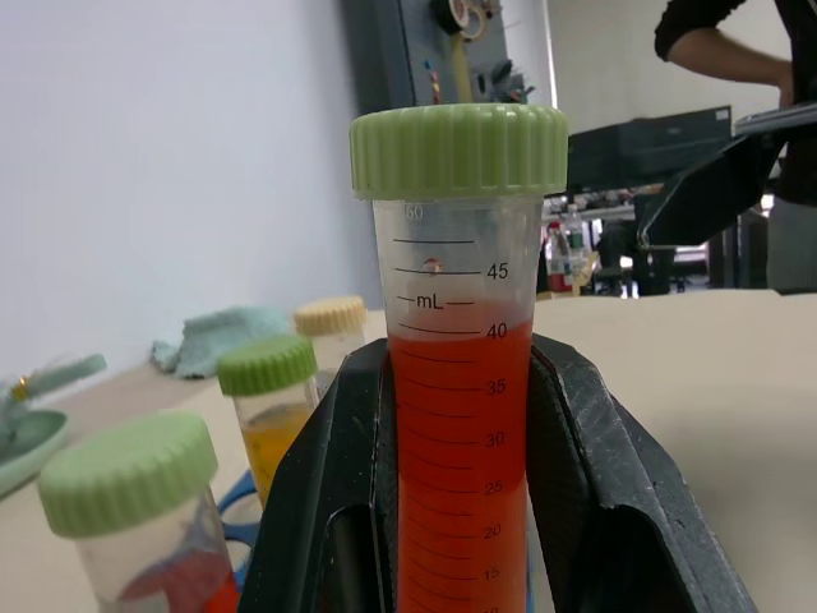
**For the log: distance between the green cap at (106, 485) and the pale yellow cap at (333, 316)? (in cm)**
Best guess: 14.0 centimeters.

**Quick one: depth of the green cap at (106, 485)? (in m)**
Roughly 0.098 meters from the viewpoint.

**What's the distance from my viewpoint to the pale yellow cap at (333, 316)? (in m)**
Depth: 0.232 meters.

